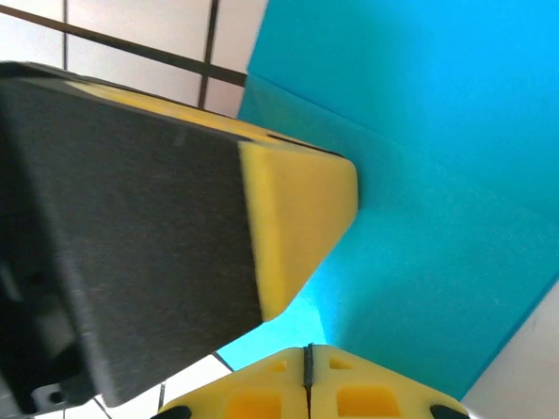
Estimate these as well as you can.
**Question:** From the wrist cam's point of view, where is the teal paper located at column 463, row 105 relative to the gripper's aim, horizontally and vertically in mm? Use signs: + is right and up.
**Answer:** 33, 61

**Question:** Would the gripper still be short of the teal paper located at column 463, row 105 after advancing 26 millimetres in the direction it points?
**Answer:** no

